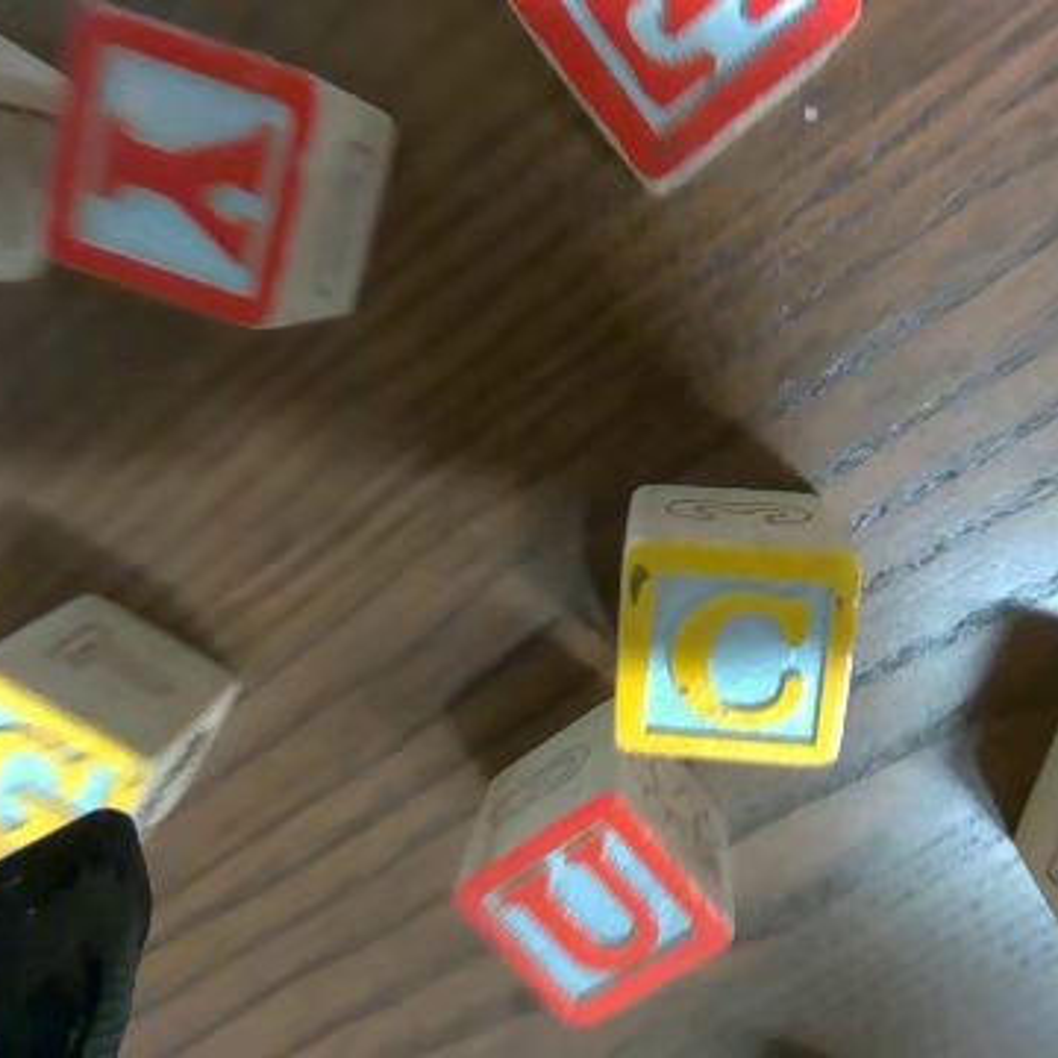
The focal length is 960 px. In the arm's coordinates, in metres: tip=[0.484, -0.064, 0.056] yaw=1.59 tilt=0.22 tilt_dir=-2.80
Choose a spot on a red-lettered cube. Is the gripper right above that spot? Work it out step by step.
Red-lettered cube: pixel (221, 166)
Where the gripper would land: (608, 728)
Gap right in the image ≈ -0.046 m
Gap up in the image ≈ 0.070 m
Image right, in the arm's axes = (cos(yaw), sin(yaw)) = (cos(1.59), sin(1.59)) = (-0.019, 1.000)
Image up, in the arm's axes = (-sin(yaw), cos(yaw)) = (-1.000, -0.019)
Move = gap right × image right + gap up × image up = -0.046 × (-0.019, 1.000) + 0.070 × (-1.000, -0.019) = (-0.069, -0.047) m
Goal = tip + move = (0.484, -0.064) + (-0.069, -0.047) = (0.415, -0.111) m
Distance to move = √((-0.069)² + (-0.047)²) = 0.083 m
Lined up (within 0.02 m)? 0.083 ≥ 0.02, so no
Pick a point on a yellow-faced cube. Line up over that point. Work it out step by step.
Yellow-faced cube: pixel (739, 612)
Where the gripper would land: (608, 728)
Gap right in the image ≈ 0.016 m
Gap up in the image ≈ 0.017 m
Image right, in the arm's axes = (cos(yaw), sin(yaw)) = (cos(1.59), sin(1.59)) = (-0.019, 1.000)
Image up, in the arm's axes = (-sin(yaw), cos(yaw)) = (-1.000, -0.019)
Move = gap right × image right + gap up × image up = 0.016 × (-0.019, 1.000) + 0.017 × (-1.000, -0.019) = (-0.017, 0.016) m
Goal = tip + move = (0.484, -0.064) + (-0.017, 0.016) = (0.467, -0.048) m
Distance to move = √((-0.017)² + 0.016²) = 0.023 m
Already lined up (within 0.02 m)? 0.023 ≥ 0.02, so no
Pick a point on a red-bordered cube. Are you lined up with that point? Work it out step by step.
Red-bordered cube: pixel (680, 69)
Where the gripper would land: (608, 728)
Gap right in the image ≈ 0.008 m
Gap up in the image ≈ 0.080 m
Image right, in the arm's axes = (cos(yaw), sin(yaw)) = (cos(1.59), sin(1.59)) = (-0.019, 1.000)
Image up, in the arm's axes = (-sin(yaw), cos(yaw)) = (-1.000, -0.019)
Move = gap right × image right + gap up × image up = 0.008 × (-0.019, 1.000) + 0.080 × (-1.000, -0.019) = (-0.080, 0.006) m
Goal = tip + move = (0.484, -0.064) + (-0.080, 0.006) = (0.404, -0.058) m
Distance to move = √((-0.080)² + 0.006²) = 0.080 m
Lined up (within 0.02 m)? 0.080 ≥ 0.02, so no
